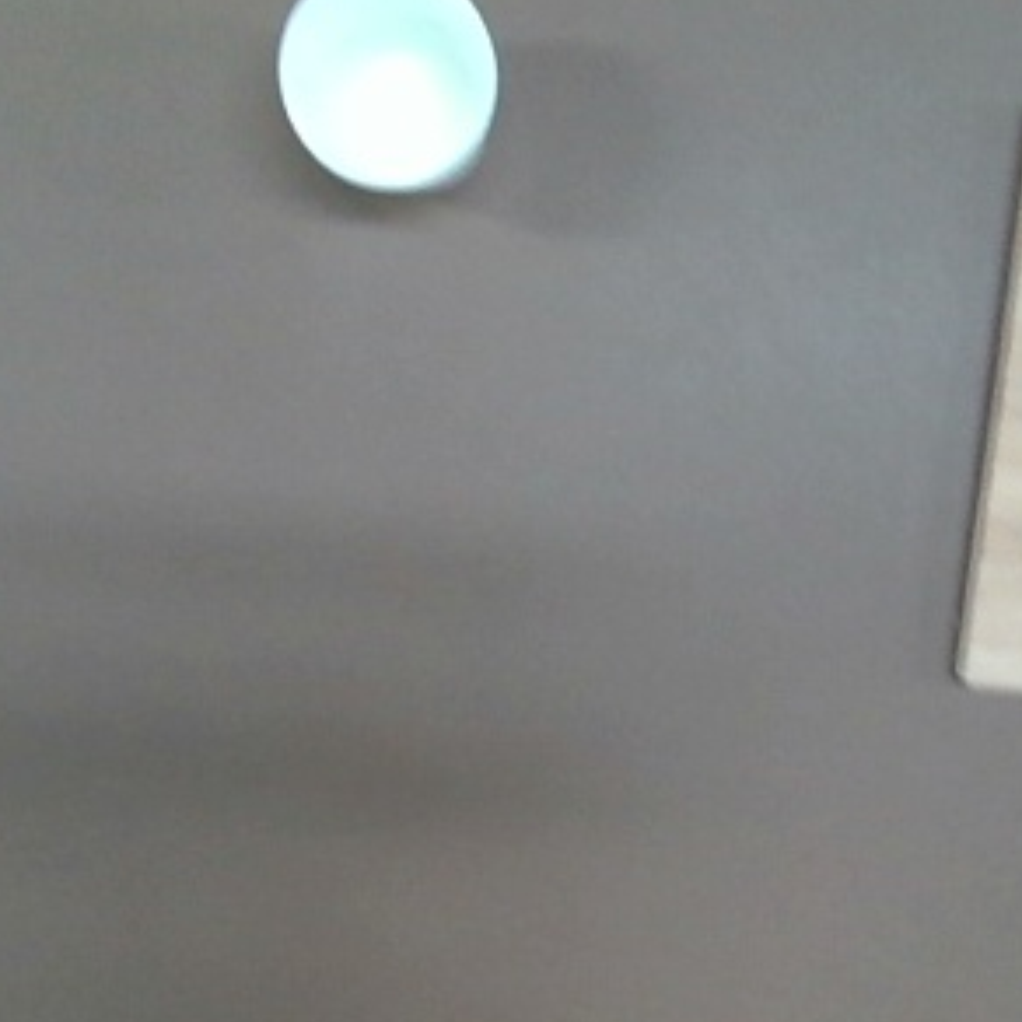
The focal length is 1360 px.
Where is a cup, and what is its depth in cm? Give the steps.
Position in the image: (383, 43)
Edges: (278, 73), (495, 73)
Apparent size = 495 - 278 = 217 px
Physical size: about 7.8 cm
Distance = focal length * physical size / apparent size = 1360 * 7.8 / 217 = 48.9 cm
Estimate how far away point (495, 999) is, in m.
0.619
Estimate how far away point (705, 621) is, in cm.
58.4
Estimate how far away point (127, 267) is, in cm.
56.7
